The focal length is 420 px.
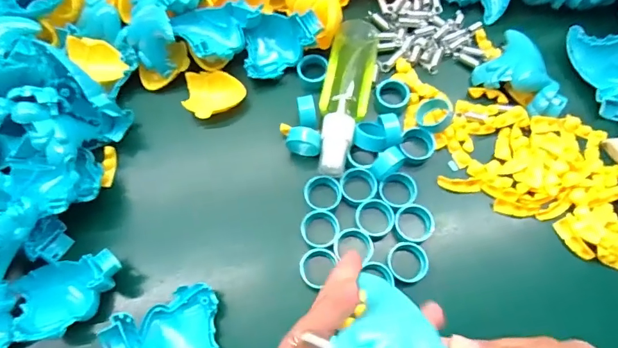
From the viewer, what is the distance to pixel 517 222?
0.967 feet

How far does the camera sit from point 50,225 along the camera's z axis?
0.29 metres

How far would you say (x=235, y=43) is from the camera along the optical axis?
345 mm

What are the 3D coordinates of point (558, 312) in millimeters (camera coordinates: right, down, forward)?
(167, 92, 283)

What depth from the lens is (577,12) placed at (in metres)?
0.35

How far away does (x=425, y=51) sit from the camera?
34.0 centimetres

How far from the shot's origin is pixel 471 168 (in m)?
0.31

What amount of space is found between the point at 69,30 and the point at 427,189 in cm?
29.8

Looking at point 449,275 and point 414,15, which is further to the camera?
point 414,15

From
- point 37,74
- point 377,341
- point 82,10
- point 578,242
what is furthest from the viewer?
point 82,10

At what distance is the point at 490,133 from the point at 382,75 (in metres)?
0.09

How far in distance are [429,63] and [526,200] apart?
0.13 m

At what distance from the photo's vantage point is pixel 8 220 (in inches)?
9.47

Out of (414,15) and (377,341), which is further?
(414,15)

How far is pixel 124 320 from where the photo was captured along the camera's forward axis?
0.810 ft

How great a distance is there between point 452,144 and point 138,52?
24.9 centimetres

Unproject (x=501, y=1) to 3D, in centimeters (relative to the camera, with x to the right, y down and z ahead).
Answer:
(15.6, -14.0, 34.5)

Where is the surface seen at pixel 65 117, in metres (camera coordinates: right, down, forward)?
(-0.169, -0.039, 0.296)

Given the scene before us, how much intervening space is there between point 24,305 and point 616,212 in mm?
397

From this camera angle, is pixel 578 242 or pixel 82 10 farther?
pixel 82 10

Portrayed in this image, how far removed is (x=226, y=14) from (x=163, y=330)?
24.0 centimetres

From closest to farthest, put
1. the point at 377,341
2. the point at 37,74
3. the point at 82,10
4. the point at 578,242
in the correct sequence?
the point at 377,341, the point at 578,242, the point at 37,74, the point at 82,10

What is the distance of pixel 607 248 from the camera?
0.27m
